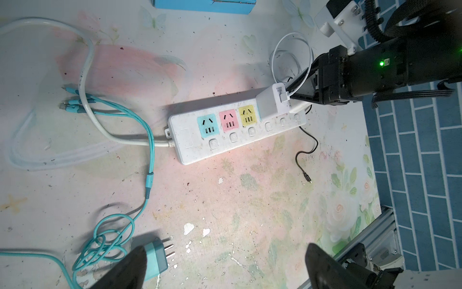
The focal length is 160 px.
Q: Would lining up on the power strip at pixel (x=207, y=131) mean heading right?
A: no
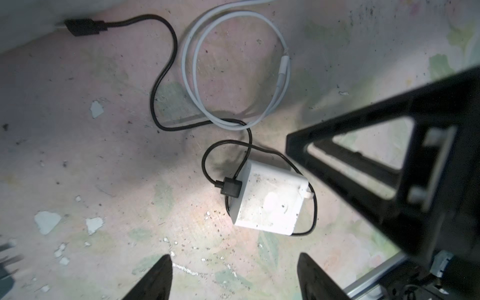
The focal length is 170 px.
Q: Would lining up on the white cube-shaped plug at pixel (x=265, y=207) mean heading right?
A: yes
